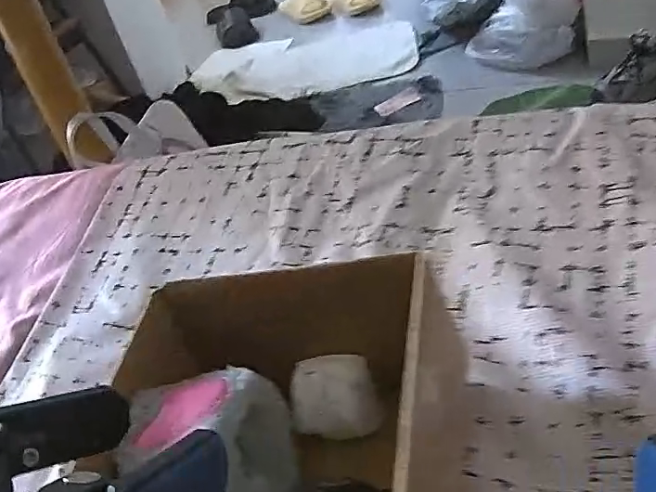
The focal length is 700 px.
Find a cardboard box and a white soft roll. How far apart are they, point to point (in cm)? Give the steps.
Cardboard box: pixel (381, 307), depth ≈ 35.4 cm
White soft roll: pixel (335, 404), depth ≈ 35.8 cm
Difference across the image ≈ 5.7 cm
Depth difference = 35.8 - 35.4 = 0.4 cm
Distance = √(difference across the image² + depth difference²) = √(5.7² + 0.4²) = 5.7 cm
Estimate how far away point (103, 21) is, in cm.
152.5
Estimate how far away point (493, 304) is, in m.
0.435
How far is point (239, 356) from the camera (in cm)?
38.5
